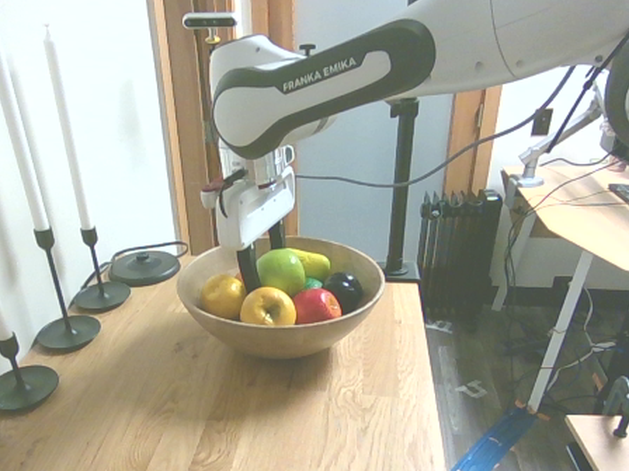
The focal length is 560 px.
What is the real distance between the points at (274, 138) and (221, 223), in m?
0.162
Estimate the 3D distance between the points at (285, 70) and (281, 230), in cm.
32.1
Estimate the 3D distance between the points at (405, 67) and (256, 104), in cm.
15.7
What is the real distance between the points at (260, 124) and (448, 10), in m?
0.203
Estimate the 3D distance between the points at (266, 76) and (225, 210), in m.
0.188
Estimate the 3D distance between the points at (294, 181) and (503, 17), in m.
0.410
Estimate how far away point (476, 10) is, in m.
0.479
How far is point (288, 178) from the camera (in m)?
0.850
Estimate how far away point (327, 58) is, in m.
0.537
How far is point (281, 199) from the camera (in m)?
0.836
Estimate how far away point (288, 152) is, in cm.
80.4
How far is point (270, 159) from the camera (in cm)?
74.5
